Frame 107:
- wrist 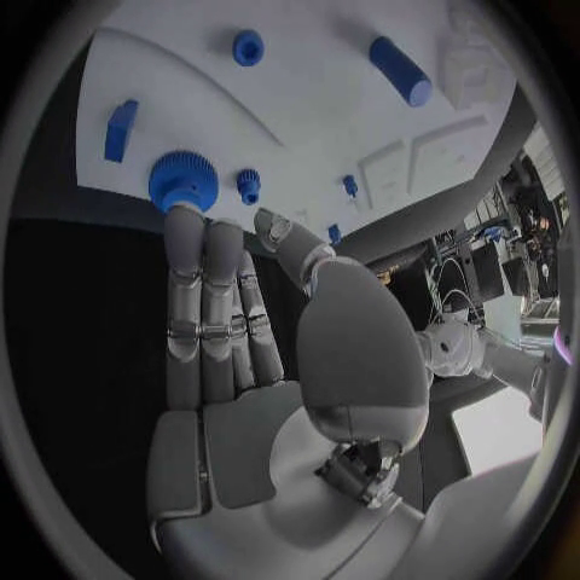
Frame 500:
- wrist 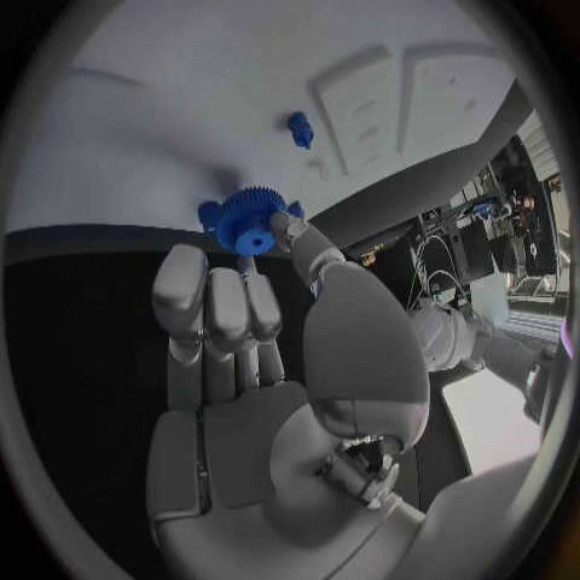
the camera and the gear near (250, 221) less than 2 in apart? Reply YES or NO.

NO.

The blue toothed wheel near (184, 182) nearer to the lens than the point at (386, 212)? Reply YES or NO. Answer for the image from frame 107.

YES.

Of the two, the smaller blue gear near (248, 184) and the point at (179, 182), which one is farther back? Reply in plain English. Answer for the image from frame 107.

Given the smaller blue gear near (248, 184) and the point at (179, 182), the farther one from the lens is the smaller blue gear near (248, 184).

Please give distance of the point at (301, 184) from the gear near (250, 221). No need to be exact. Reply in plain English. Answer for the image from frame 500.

In the real scene, the point at (301, 184) and the gear near (250, 221) are separated by 3 in, point to point.

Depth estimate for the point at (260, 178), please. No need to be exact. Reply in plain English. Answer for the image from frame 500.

From where the picture was taken, the point at (260, 178) is about 5 in away.

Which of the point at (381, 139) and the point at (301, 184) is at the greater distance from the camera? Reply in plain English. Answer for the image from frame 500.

Of the two, the point at (381, 139) and the point at (301, 184), the farther is the point at (301, 184).

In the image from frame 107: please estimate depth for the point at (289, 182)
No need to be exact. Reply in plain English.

The camera sees the point at (289, 182) at a depth of 6 in.

